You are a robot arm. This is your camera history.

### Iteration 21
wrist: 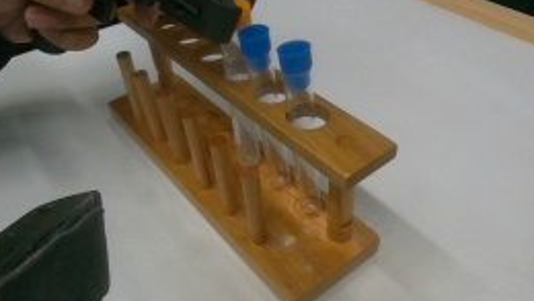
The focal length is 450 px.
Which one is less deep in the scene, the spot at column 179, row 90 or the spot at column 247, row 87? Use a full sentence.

Between the spot at column 179, row 90 and the spot at column 247, row 87, the lens is nearest to the spot at column 247, row 87.

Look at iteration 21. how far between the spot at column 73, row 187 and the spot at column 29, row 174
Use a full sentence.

The Euclidean distance from the spot at column 73, row 187 to the spot at column 29, row 174 measures 41 mm.

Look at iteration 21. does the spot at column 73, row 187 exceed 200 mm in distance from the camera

Yes


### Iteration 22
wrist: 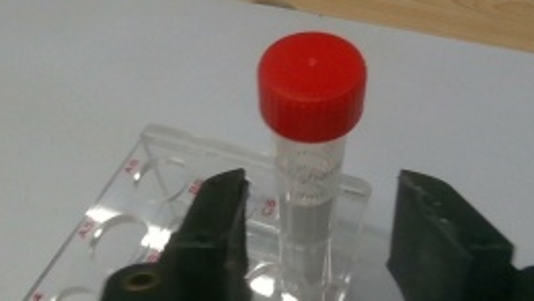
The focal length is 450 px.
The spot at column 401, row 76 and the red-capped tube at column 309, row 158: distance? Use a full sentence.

distance from the spot at column 401, row 76 to the red-capped tube at column 309, row 158 is roughly 197 mm

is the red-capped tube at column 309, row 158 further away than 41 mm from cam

Yes

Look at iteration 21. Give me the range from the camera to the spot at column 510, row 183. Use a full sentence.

The estimated depth of the spot at column 510, row 183 from the camera is 304 mm.

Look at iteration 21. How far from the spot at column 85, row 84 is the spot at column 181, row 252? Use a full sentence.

The 3D distance between the spot at column 181, row 252 and the spot at column 85, row 84 comes to 230 mm.

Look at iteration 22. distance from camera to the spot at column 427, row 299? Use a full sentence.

Seen from the camera, the spot at column 427, row 299 lies at a depth of 81 mm.

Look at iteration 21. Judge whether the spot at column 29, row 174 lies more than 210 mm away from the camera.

Yes

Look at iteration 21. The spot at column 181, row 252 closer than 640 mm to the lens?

Yes

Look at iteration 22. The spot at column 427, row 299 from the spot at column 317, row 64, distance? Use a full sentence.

As the crow flies, the spot at column 427, row 299 to the spot at column 317, row 64 is 49 mm.

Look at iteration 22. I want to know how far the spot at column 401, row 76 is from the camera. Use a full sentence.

The camera sees the spot at column 401, row 76 at a depth of 268 mm.

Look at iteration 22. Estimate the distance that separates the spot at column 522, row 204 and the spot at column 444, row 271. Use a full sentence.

The estimated distance from the spot at column 444, row 271 to the spot at column 522, row 204 is 159 mm.

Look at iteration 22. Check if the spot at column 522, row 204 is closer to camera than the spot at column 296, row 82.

No

